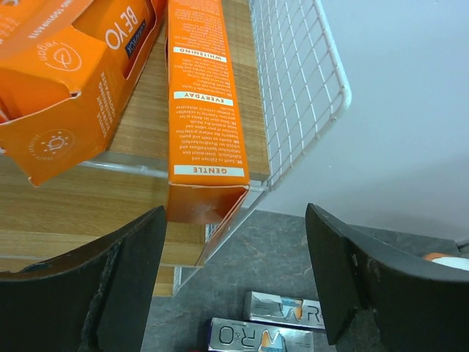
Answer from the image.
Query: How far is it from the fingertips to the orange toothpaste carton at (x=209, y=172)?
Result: Something like 4 cm.
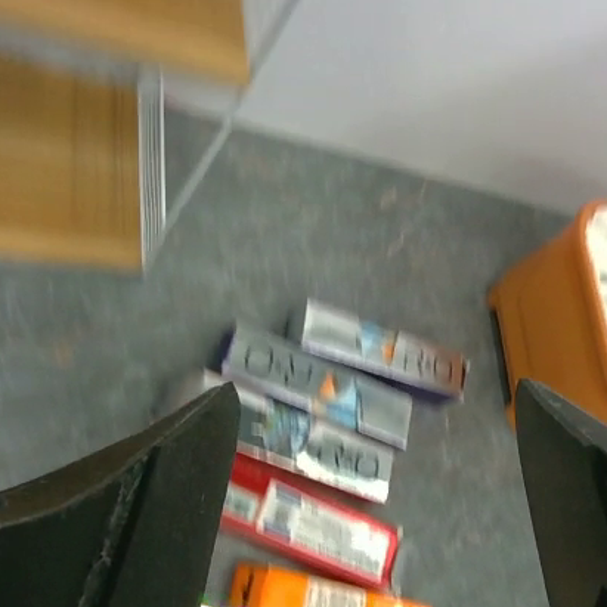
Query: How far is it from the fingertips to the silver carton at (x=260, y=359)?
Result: Something like 36 cm.
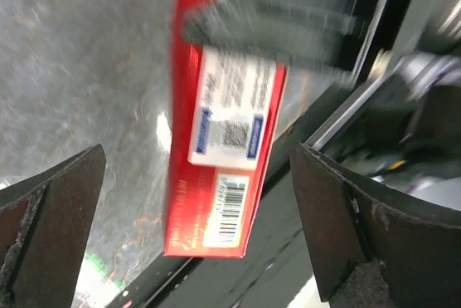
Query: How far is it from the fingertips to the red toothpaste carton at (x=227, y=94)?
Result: Something like 3 cm.
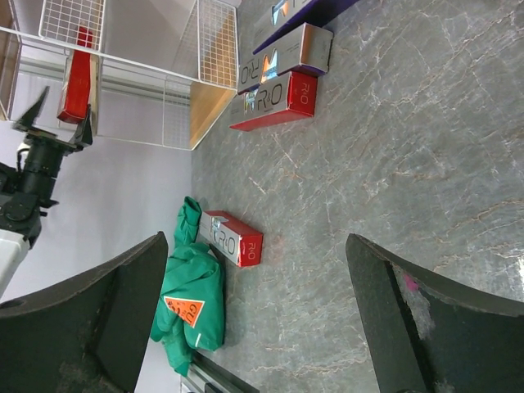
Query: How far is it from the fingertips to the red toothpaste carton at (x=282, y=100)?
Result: Something like 28 cm.
